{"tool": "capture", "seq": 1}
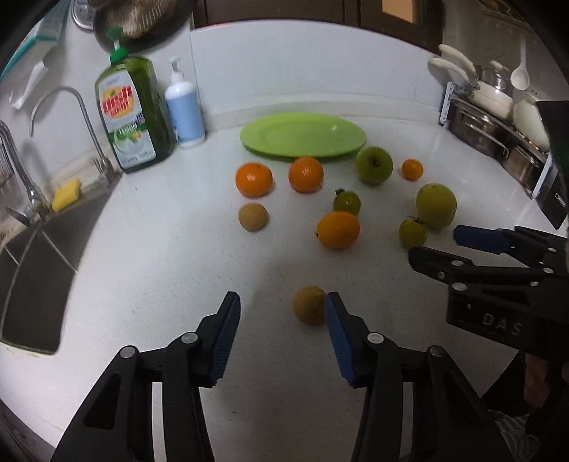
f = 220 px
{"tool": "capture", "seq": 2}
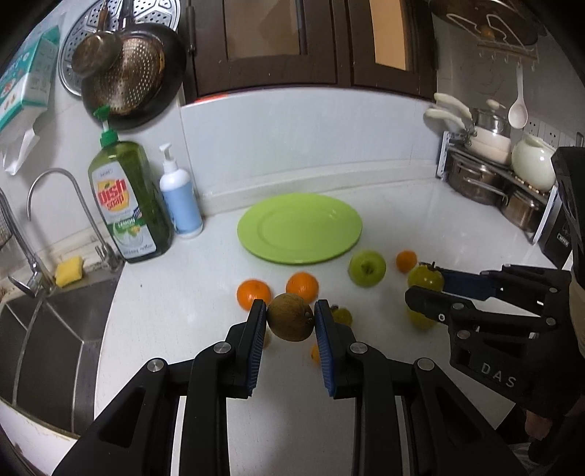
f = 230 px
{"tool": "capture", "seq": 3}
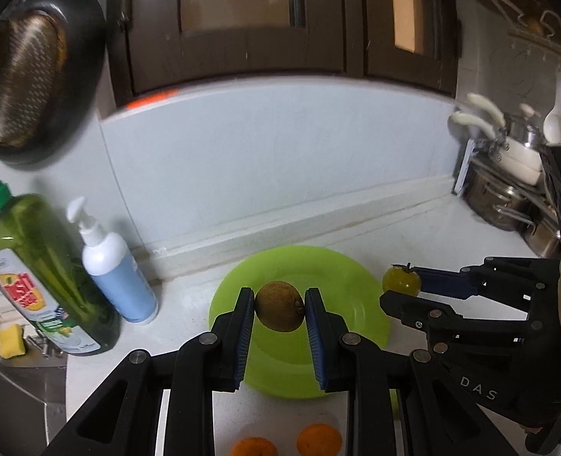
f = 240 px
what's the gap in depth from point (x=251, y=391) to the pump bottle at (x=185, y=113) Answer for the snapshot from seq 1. 19.7 cm
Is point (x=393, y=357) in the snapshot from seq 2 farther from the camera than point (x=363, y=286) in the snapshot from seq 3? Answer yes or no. no
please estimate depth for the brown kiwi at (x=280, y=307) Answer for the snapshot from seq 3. 11.0 cm
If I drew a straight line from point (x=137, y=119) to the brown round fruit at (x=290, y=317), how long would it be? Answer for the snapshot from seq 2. 44.4 cm
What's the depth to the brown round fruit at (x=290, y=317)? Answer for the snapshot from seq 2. 11.1 cm
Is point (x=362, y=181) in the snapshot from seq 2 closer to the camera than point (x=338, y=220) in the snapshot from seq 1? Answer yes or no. no
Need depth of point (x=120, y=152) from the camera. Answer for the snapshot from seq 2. 25.7 cm
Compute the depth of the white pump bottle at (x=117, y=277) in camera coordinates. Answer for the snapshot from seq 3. 20.9 cm
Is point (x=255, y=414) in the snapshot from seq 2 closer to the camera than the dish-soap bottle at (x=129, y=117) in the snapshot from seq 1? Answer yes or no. yes
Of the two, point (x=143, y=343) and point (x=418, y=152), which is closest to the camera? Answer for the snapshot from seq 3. point (x=143, y=343)
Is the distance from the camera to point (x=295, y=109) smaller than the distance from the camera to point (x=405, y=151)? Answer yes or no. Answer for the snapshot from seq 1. no
